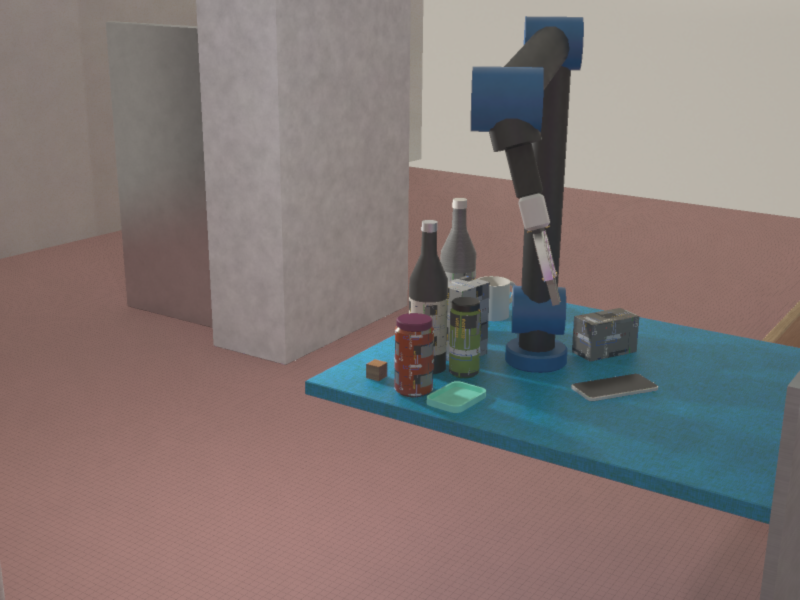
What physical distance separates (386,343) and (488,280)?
1.081ft

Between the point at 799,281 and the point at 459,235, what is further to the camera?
the point at 799,281

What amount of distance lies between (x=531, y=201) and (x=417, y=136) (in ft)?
20.230

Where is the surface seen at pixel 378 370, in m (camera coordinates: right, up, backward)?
(-0.042, -0.137, -2.060)

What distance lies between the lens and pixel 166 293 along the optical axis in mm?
4342

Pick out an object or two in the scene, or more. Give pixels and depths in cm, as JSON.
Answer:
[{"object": "bottle", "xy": [431, 292], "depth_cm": 204.7}]

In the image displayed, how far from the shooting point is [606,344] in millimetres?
2180

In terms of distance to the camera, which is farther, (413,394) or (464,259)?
(464,259)

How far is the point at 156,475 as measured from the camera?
305.7 centimetres

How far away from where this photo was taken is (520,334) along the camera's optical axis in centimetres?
214.1

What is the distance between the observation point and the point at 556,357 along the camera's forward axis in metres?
2.110

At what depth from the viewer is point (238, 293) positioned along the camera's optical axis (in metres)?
3.909

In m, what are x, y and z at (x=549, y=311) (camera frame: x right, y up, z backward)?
(0.294, -0.023, -2.087)

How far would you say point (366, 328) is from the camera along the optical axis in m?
4.259

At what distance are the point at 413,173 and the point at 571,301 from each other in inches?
111.67

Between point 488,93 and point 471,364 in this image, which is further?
point 471,364

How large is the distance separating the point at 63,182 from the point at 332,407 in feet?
8.365

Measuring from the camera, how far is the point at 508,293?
94.76 inches
